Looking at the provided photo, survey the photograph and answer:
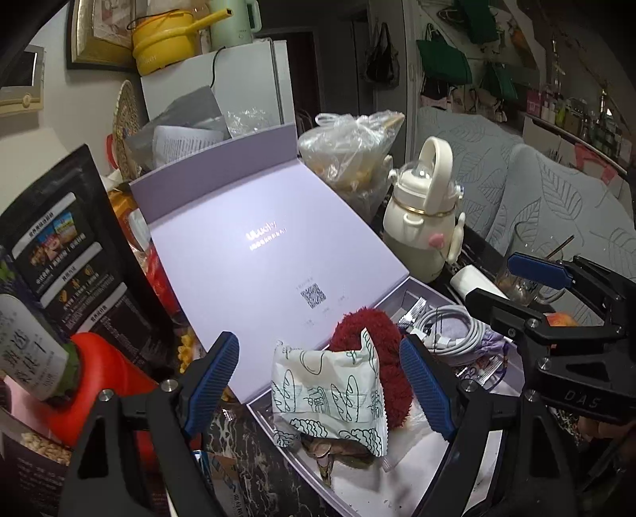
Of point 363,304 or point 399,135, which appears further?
point 399,135

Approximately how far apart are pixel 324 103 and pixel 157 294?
145.79 inches

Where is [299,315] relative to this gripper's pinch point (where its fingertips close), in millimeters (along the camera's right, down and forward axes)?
(-15, 8, 88)

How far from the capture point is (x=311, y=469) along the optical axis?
168mm

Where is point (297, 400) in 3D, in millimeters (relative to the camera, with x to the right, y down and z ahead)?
(-13, 88, 148)

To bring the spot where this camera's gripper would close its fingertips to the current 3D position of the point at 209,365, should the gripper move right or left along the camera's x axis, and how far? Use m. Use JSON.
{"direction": "left", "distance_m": 0.042}

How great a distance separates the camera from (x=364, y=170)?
0.33 metres

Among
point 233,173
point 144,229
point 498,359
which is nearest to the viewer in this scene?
point 498,359

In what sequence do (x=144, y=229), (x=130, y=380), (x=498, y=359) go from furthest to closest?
(x=144, y=229), (x=498, y=359), (x=130, y=380)

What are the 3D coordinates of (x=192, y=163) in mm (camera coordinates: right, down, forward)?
(-138, -117, 228)

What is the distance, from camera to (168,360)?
0.780ft

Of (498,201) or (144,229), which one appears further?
(498,201)

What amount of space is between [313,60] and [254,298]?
149.25 inches

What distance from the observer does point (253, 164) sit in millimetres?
281

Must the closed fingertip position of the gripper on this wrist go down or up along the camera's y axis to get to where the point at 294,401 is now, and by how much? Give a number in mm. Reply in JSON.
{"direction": "down", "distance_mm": 55}

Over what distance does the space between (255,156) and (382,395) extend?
28.8cm

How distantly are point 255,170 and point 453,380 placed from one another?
0.988ft

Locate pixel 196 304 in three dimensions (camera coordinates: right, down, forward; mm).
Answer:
(-110, 32, 203)

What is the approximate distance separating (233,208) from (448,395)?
0.26 meters

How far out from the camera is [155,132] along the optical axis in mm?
304

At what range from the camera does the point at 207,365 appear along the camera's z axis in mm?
84

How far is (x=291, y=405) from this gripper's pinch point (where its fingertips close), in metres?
0.06

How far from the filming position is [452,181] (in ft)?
0.81

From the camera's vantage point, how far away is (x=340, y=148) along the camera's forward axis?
303 mm

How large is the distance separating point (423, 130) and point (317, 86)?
3043 millimetres

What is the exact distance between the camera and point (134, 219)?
1.002 ft
